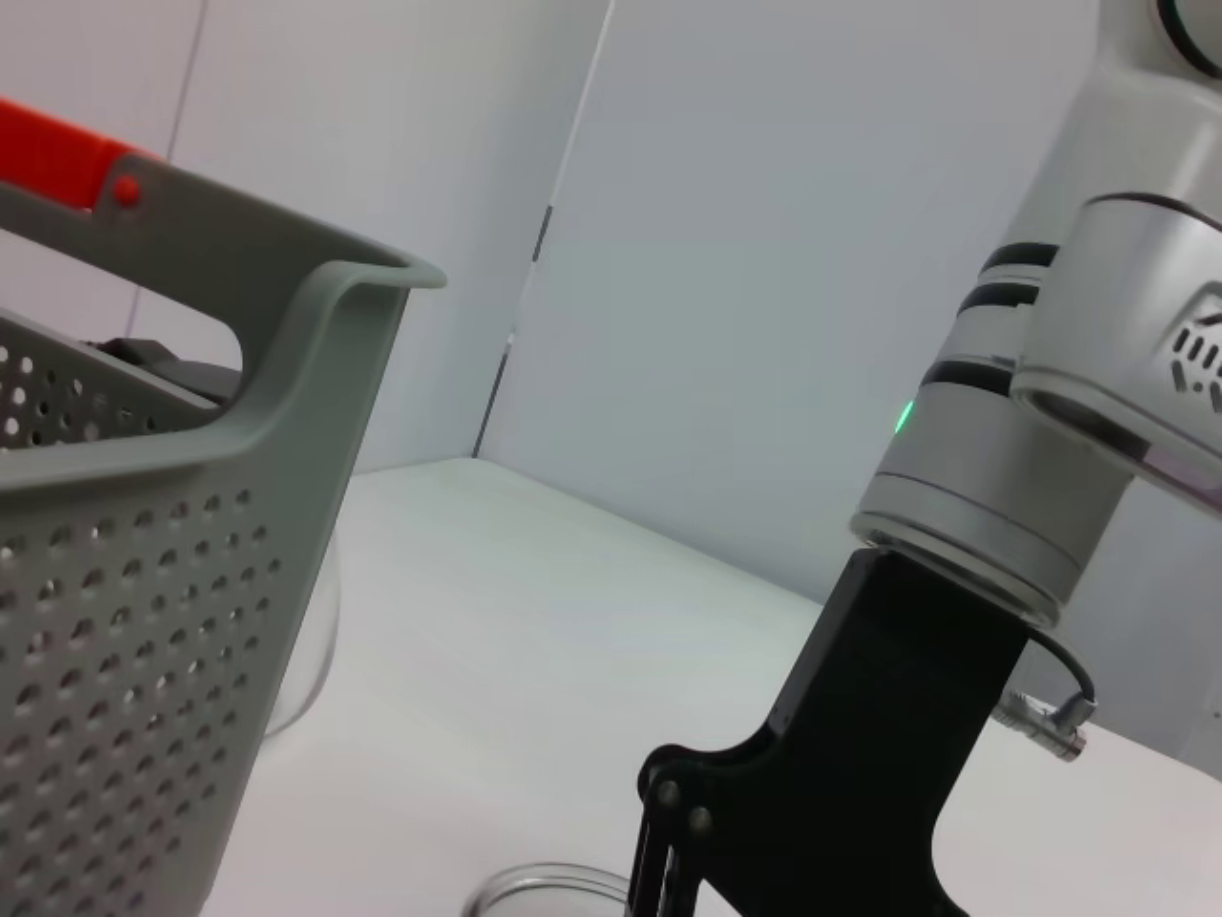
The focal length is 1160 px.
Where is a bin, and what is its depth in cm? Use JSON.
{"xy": [172, 497], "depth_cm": 22.0}
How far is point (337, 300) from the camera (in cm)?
23.3
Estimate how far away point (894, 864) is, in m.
0.284
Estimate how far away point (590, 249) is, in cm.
86.5
